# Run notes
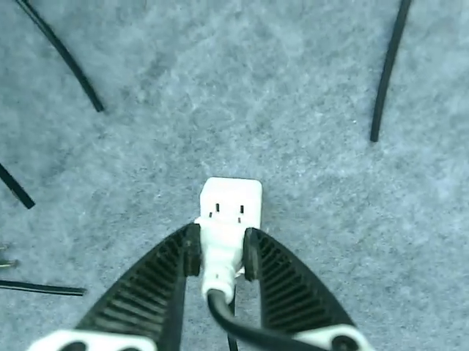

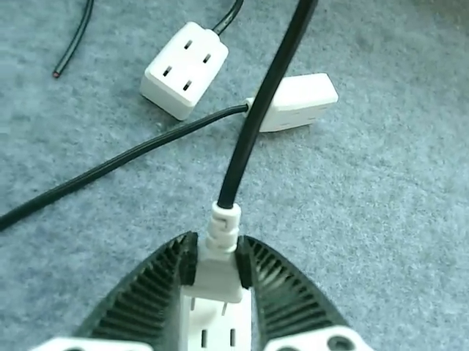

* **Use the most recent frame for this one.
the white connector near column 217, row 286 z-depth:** 117 mm
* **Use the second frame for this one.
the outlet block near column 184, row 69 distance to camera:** 167 mm
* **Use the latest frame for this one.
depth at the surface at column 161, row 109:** 177 mm
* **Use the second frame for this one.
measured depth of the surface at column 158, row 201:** 161 mm
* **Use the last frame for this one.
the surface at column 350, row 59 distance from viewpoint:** 252 mm
